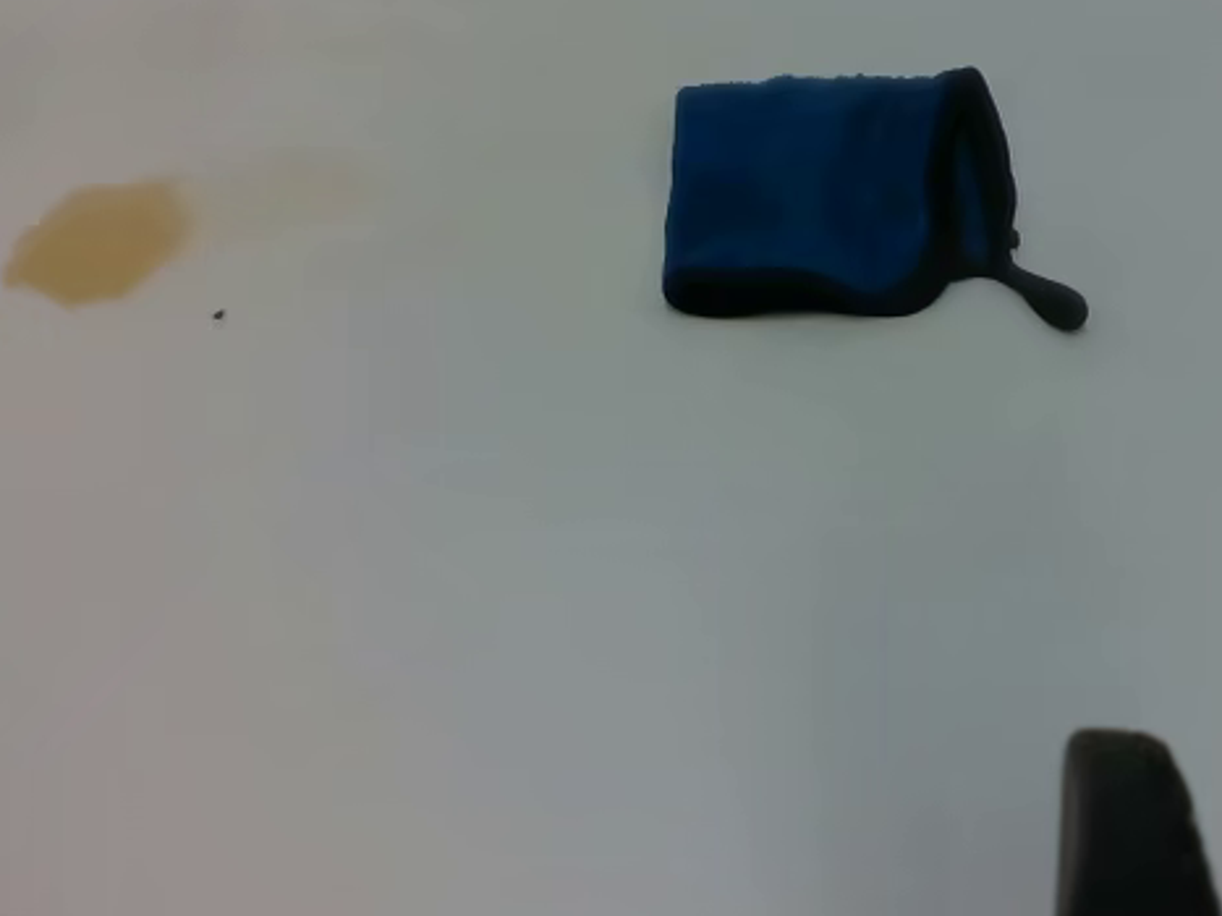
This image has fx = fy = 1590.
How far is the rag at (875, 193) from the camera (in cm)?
58.1
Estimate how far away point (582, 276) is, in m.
0.576
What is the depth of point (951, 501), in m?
0.522
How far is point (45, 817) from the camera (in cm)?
47.0
